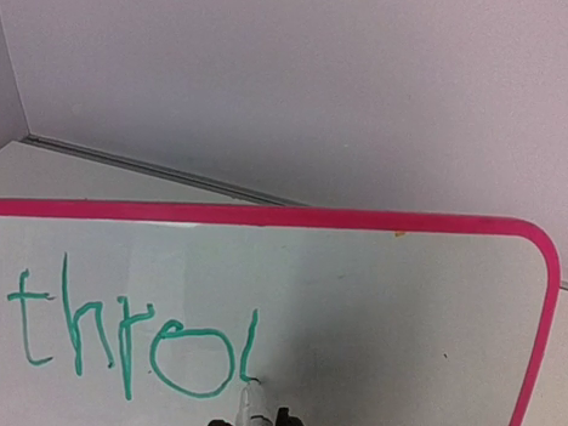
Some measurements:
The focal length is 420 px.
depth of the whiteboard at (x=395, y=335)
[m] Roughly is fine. About 0.14 metres from the camera.
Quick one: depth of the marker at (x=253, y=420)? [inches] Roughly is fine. The depth is 3 inches.
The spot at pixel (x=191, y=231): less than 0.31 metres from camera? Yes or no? yes
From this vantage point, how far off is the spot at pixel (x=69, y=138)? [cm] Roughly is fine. It's about 71 centimetres away.
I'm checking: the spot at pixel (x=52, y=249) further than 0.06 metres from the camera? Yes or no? yes
